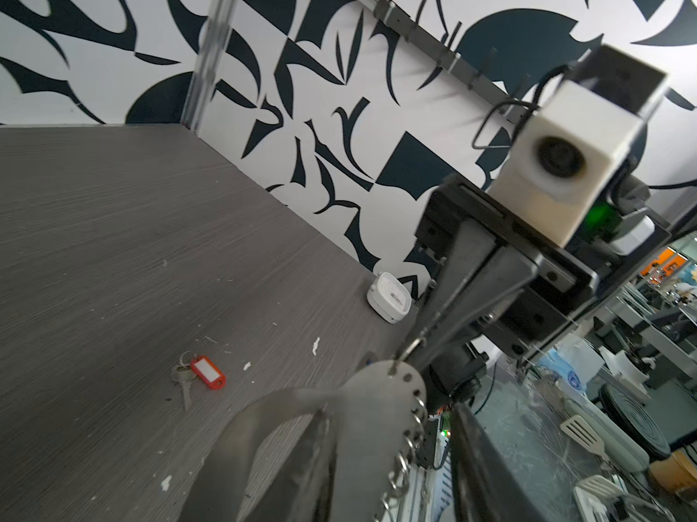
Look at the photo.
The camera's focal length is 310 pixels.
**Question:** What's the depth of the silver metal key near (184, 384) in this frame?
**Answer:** About 386 millimetres.

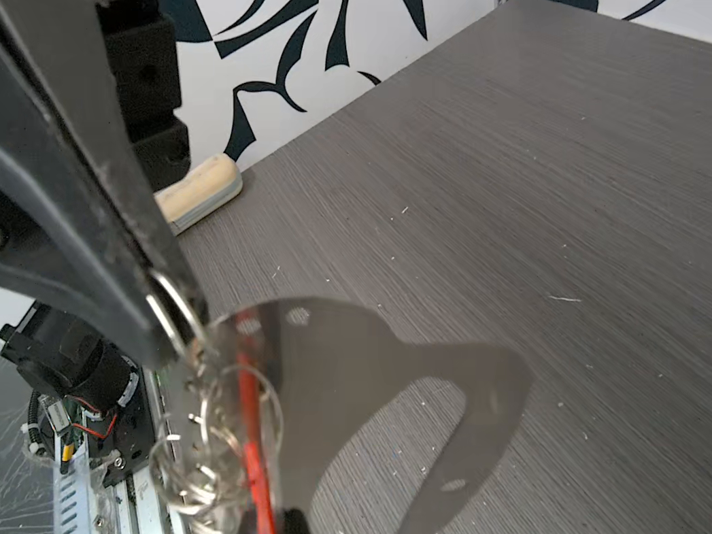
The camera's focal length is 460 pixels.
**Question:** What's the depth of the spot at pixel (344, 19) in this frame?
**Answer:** About 713 millimetres.

